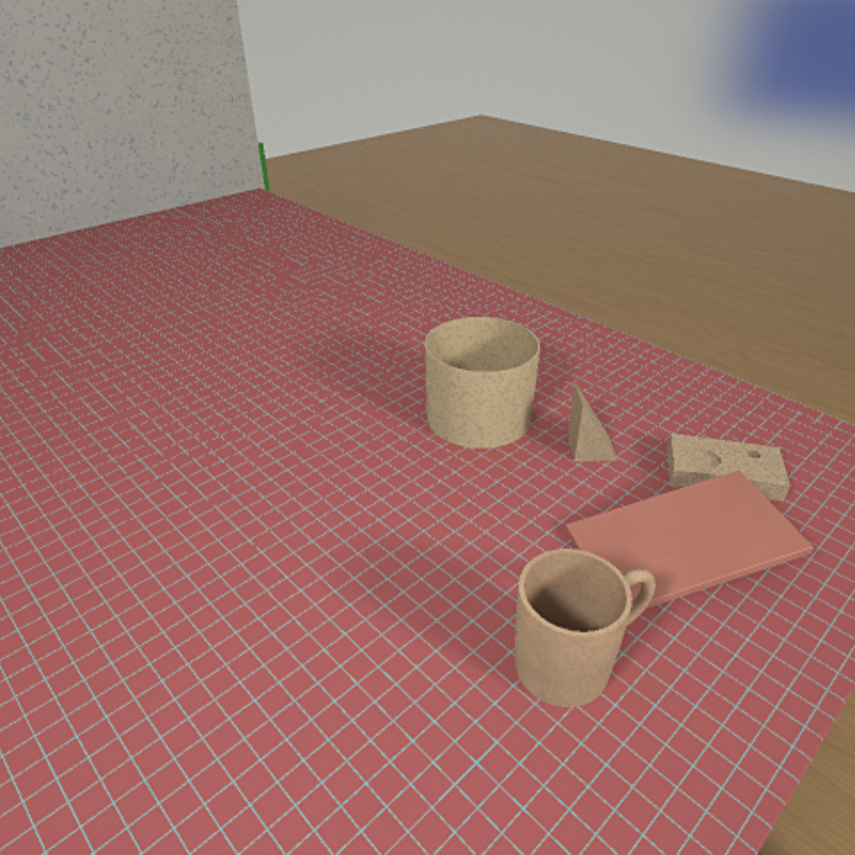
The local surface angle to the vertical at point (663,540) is 80°.
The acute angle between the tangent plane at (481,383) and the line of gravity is 1°.
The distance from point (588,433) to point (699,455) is 11.5cm.
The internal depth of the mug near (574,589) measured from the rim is 7.9cm.
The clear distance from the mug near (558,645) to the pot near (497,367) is 22.8cm.
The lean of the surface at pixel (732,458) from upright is 90°.
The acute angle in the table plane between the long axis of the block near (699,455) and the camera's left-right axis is 14°.
